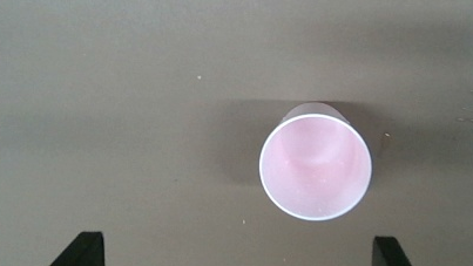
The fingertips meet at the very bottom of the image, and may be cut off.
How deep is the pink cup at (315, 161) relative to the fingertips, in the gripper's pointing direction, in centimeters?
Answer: 22.4 centimeters
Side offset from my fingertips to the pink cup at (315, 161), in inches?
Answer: right 2.0 inches
